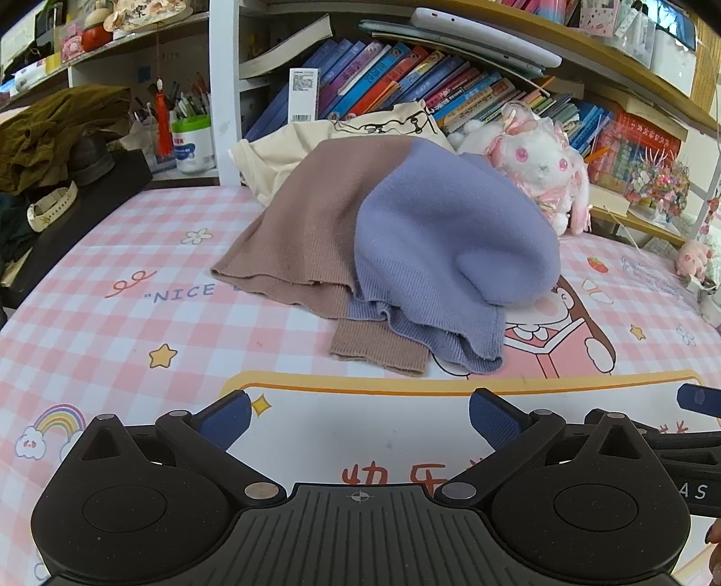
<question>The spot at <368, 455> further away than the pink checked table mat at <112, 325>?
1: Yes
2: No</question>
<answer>2: No</answer>
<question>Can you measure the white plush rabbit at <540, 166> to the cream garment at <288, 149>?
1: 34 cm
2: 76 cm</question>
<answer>1: 34 cm</answer>
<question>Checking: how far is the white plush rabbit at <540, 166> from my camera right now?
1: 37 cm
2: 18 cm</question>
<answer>1: 37 cm</answer>
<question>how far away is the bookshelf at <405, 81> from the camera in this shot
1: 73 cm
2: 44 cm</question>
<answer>2: 44 cm</answer>
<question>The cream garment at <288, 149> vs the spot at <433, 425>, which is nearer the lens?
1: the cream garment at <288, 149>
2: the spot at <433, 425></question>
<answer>2: the spot at <433, 425></answer>
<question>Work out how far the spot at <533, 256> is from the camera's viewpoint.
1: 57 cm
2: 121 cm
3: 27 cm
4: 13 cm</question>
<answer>3: 27 cm</answer>
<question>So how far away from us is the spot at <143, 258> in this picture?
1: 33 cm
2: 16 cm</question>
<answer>1: 33 cm</answer>
